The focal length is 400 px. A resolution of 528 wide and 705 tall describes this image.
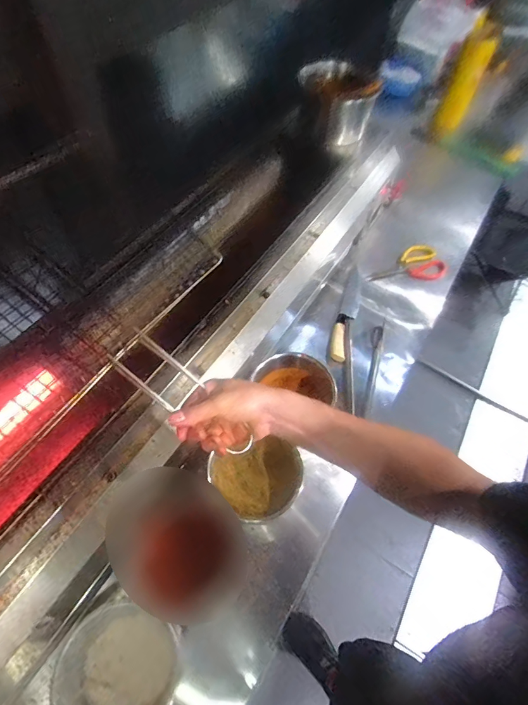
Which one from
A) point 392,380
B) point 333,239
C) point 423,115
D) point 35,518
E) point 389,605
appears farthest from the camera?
point 423,115

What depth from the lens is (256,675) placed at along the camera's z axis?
1.076 meters

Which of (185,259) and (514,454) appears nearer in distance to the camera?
(185,259)

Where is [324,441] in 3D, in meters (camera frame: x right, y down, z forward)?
(0.068, 0.100, 0.443)

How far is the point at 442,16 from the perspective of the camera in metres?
1.492

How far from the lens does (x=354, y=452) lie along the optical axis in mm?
435

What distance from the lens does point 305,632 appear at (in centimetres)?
112.5

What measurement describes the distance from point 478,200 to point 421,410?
0.892 m

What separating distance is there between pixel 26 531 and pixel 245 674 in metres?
0.914

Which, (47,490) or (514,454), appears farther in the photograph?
(514,454)

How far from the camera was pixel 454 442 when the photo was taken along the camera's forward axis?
5.052 ft

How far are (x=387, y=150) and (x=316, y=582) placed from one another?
124.1cm

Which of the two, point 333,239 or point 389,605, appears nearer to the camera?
point 333,239

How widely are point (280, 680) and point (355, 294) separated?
1.054 meters

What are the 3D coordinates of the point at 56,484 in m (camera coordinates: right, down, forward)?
(-0.265, 0.168, 0.504)

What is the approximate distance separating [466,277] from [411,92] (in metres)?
0.750

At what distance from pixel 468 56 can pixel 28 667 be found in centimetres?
221.3

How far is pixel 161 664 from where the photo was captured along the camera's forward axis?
1.962ft

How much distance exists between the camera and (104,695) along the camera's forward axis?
1.782ft

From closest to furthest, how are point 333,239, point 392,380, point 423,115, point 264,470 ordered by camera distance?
point 264,470, point 392,380, point 333,239, point 423,115

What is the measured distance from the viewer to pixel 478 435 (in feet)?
5.202

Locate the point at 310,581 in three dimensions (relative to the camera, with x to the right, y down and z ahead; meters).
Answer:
(0.141, 0.694, 1.201)

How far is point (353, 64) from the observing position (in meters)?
1.974
